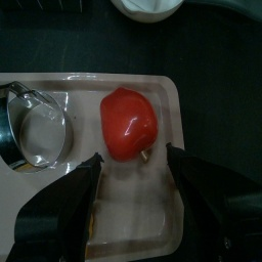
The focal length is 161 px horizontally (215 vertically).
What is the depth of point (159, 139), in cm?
19.2
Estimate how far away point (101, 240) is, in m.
0.178
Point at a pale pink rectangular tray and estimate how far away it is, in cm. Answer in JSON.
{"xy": [169, 220], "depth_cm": 18.1}
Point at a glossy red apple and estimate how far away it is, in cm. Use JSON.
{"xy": [129, 124], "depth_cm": 13.5}
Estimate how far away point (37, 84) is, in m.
0.173
